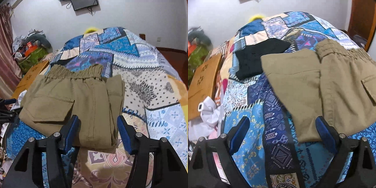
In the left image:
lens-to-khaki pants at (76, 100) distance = 14.6 centimetres
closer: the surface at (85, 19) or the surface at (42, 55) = the surface at (85, 19)
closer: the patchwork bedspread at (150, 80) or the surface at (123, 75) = the patchwork bedspread at (150, 80)
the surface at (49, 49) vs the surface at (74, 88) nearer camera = the surface at (74, 88)
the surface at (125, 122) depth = 9.0 centimetres
